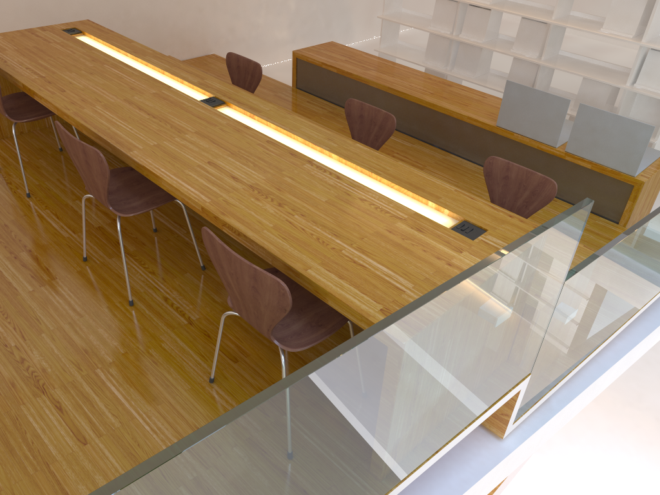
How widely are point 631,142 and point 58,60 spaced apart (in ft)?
10.8

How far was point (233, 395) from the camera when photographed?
2030mm

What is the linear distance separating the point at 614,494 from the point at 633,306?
105 inches

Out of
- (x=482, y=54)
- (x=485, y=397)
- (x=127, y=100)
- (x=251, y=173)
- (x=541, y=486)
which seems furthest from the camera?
(x=541, y=486)

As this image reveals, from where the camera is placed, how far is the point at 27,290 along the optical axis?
7.97ft

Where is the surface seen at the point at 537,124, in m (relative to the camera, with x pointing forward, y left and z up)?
(3.82, -1.38, 0.82)

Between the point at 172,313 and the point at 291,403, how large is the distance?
1.36 metres

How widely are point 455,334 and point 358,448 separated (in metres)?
0.39

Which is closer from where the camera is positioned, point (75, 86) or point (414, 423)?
point (414, 423)

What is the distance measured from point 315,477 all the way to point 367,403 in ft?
0.71

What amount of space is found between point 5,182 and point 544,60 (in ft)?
13.6

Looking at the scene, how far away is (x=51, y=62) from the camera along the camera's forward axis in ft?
9.75

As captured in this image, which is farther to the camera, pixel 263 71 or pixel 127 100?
pixel 263 71

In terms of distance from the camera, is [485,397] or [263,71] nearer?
[485,397]

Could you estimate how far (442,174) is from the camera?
163 inches

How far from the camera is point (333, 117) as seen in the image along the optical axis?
486cm

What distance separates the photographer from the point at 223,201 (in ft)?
6.37

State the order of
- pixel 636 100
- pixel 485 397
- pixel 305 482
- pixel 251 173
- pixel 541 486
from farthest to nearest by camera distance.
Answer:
pixel 541 486, pixel 636 100, pixel 251 173, pixel 485 397, pixel 305 482

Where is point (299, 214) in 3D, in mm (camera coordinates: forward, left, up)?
(1898, 102, 110)

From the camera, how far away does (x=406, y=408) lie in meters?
1.53

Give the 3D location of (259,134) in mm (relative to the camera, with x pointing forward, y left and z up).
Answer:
(2385, 294, 472)

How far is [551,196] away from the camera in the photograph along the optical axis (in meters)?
2.68

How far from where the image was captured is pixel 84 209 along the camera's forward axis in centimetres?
243
